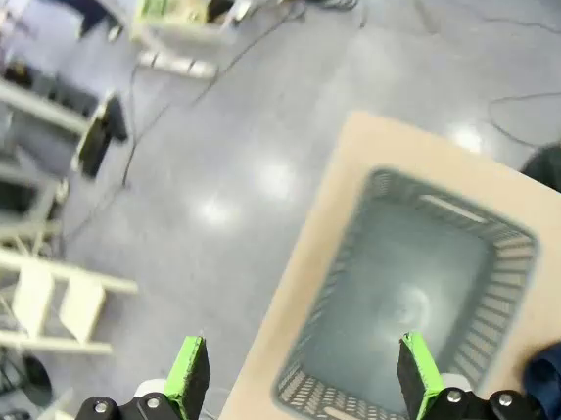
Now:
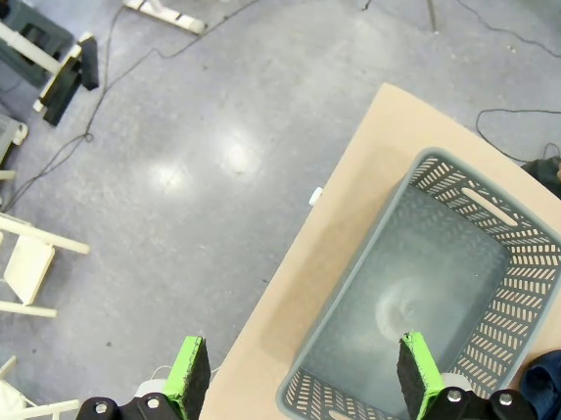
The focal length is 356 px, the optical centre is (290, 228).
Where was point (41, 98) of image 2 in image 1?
[76, 154]
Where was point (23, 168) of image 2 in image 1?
[69, 220]
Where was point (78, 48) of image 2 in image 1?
[103, 107]
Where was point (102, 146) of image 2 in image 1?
[139, 192]
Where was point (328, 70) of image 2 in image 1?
[338, 92]
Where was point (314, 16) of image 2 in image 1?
[318, 41]
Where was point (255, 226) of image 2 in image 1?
[289, 250]
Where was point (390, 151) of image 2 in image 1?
[365, 170]
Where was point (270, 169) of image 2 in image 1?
[297, 195]
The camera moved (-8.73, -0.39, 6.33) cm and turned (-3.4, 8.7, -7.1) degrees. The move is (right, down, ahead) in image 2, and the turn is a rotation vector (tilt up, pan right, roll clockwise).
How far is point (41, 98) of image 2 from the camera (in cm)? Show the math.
Match in image 1: (76, 154)
Lens distortion: too large to triangulate
Depth by eye ≈ 131.7 cm
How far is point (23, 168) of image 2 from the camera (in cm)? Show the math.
Match in image 1: (69, 220)
Lens distortion: too large to triangulate
Depth by eye ≈ 137.3 cm
